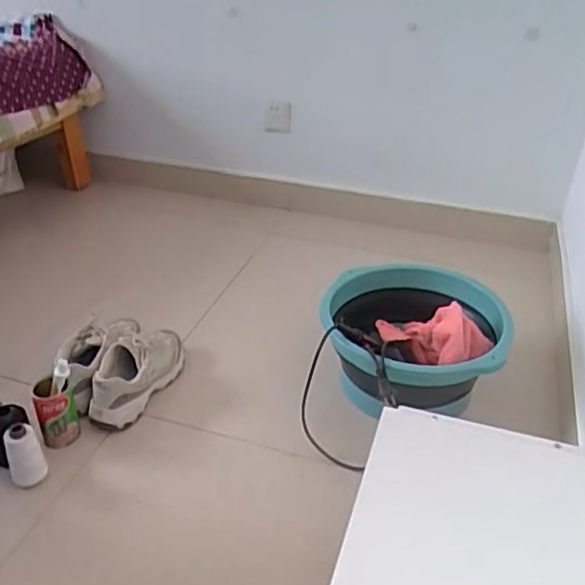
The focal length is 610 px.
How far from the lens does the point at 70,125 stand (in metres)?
1.733

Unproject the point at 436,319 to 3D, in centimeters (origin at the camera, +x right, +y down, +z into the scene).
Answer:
(27.3, 5.2, 116.1)

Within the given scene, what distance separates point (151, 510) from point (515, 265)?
117.2cm

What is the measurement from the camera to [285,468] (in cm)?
105.0

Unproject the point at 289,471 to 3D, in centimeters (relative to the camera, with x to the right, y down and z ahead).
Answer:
(-0.6, 30.6, 104.6)

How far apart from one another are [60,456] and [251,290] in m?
0.785

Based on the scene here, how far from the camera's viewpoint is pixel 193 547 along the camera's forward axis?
37.00 inches

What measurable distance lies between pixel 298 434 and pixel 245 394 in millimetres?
145

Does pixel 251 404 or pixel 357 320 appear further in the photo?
pixel 357 320

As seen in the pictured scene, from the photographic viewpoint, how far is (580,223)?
1526 mm

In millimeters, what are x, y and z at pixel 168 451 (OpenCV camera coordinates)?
(-221, 282, 1089)

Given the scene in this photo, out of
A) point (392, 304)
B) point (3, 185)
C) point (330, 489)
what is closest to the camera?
point (330, 489)

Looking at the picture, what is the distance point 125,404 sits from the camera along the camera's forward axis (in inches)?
43.50

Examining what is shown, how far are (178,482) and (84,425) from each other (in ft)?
0.687

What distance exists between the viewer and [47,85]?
160.9 centimetres

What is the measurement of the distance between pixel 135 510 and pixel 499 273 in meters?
1.151

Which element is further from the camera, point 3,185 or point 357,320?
point 3,185

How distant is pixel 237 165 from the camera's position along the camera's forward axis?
181.1 centimetres

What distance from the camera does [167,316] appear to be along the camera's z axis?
1871 millimetres

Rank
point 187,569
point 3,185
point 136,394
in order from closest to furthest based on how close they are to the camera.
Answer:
point 187,569 → point 136,394 → point 3,185

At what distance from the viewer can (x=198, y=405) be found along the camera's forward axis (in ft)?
3.801

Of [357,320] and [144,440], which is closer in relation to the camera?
[144,440]

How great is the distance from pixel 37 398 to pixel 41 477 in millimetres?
127
